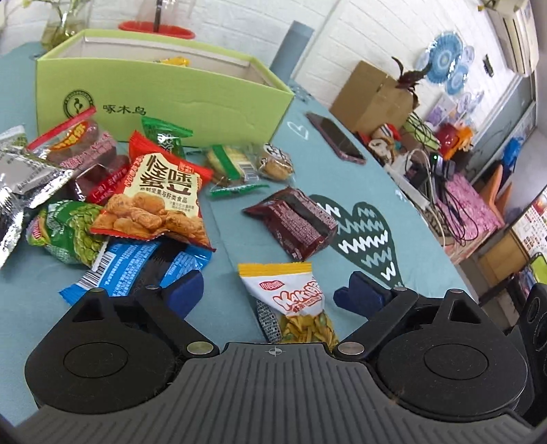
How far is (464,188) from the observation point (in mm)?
1460

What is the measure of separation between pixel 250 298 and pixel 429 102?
1412 mm

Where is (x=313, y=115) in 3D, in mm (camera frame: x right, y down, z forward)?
(85, -229, 515)

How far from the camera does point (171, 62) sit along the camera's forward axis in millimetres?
282

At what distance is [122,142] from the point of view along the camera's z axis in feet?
0.756

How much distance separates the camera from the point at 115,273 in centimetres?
12.8

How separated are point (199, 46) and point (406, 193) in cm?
67.8

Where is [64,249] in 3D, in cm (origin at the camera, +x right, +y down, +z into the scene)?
(-13.2, 1.9, 12.1)

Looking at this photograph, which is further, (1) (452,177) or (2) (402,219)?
(1) (452,177)

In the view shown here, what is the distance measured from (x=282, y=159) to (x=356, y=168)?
0.690ft

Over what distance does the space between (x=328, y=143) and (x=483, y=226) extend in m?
1.295

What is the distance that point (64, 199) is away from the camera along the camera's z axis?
0.472ft

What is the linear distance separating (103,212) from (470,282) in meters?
2.771

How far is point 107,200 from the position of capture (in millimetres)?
166

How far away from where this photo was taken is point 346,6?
1.894ft

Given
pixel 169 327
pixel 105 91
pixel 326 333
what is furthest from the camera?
pixel 105 91

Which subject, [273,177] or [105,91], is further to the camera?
[273,177]

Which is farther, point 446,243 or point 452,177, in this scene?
point 452,177

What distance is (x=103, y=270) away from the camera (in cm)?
12.6

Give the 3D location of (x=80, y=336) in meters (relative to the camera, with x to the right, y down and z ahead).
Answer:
(-0.059, 0.036, 0.056)

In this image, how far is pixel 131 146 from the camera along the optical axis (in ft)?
0.575

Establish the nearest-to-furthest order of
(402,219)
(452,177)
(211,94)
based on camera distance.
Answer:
(211,94) → (402,219) → (452,177)

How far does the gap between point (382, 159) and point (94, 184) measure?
0.831 metres
